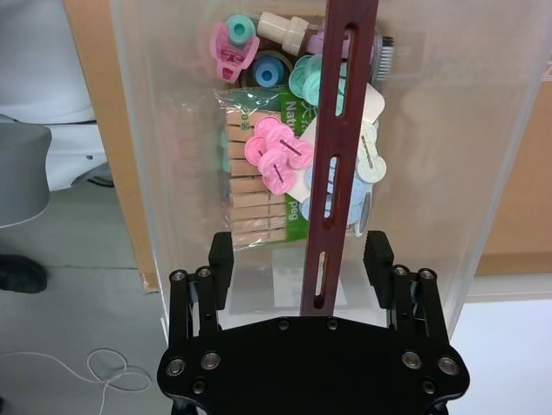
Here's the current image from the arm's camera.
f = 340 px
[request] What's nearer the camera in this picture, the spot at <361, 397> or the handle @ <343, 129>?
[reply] the spot at <361, 397>
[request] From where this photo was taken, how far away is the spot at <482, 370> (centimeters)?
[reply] about 42.7 centimeters
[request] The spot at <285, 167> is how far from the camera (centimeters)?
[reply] about 28.3 centimeters
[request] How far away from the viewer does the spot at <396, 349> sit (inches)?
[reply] about 4.4 inches
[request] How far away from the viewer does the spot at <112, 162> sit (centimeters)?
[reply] about 33.6 centimeters
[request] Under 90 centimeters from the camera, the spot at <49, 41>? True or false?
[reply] true
